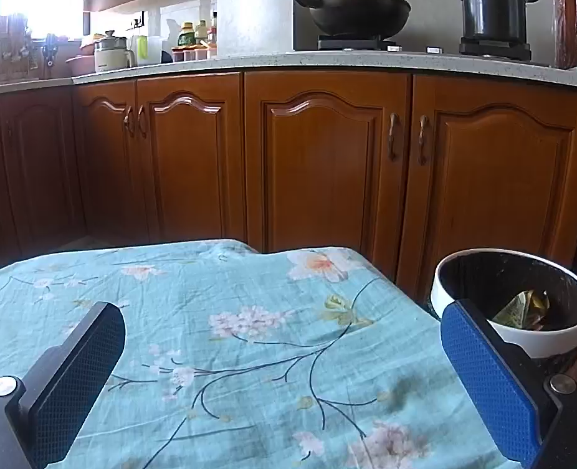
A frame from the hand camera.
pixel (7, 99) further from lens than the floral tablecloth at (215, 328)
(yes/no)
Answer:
Yes.
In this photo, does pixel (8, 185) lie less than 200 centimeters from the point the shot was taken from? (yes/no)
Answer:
Yes.
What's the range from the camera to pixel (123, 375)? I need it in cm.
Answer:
29
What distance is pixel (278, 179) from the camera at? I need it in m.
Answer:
1.03
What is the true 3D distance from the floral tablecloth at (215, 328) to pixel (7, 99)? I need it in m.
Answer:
1.37
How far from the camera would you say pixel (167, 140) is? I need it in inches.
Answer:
46
